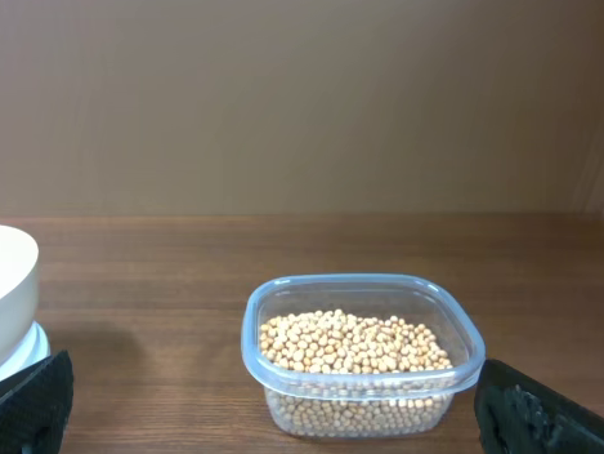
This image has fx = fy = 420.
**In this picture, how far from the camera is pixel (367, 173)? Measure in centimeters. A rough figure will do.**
63 cm.

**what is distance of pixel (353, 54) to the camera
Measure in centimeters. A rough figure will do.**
55 cm.

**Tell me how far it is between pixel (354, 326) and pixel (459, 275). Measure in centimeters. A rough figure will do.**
22 cm.

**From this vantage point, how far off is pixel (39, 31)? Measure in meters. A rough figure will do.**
0.50 m.

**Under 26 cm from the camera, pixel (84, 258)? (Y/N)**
N.

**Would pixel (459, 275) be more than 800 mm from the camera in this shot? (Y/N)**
N.

